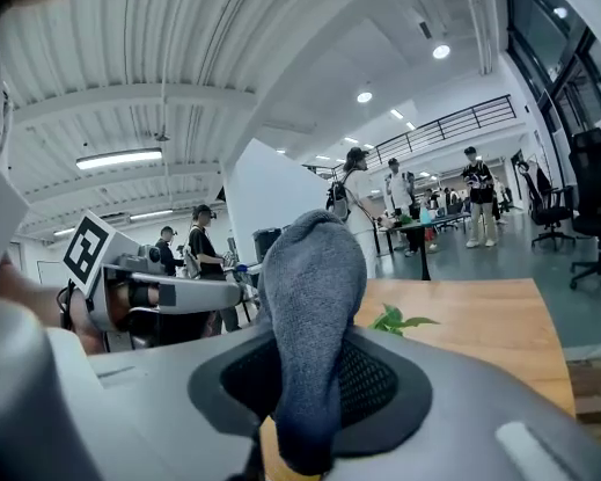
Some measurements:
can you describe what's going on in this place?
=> it's a big indoor space with a white ribbed ceiling, bright lights and a railing up on an upper level. several people are standing around tables, and there are black office chairs on the right. up close there's a grey gripper with a dark grey fuzzy object in front of it, next to a wooden surface.
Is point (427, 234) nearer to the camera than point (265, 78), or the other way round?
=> Point (265, 78).
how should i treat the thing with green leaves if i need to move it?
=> gently, without crushing the leaves
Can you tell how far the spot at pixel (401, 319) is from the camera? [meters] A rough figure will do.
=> ~0.4 m.
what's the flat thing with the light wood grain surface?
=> a wooden table top
